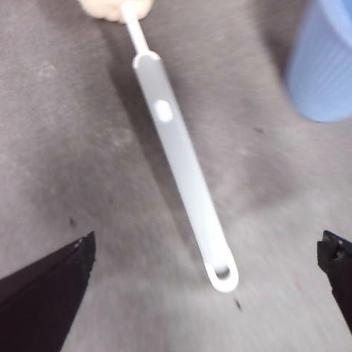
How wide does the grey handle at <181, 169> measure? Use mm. ~18mm
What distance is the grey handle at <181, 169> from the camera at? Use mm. ~220mm
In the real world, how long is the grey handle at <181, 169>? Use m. ~0.172m
